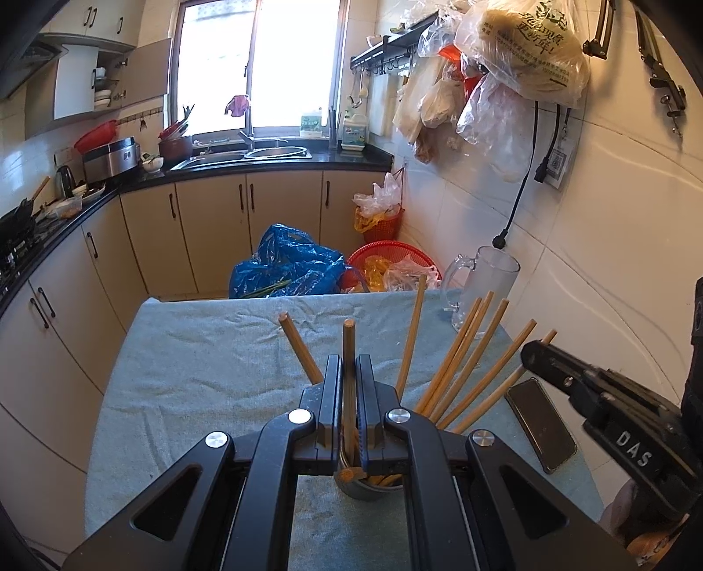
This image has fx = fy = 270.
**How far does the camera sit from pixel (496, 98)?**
16.4 inches or so.

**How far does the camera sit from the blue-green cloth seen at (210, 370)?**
13.4 inches or so.

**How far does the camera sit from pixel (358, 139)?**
57.8 inches or so.

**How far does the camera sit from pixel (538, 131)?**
16.0 inches or so.

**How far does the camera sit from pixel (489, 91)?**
15.9 inches or so.

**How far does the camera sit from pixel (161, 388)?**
11.7 inches or so.

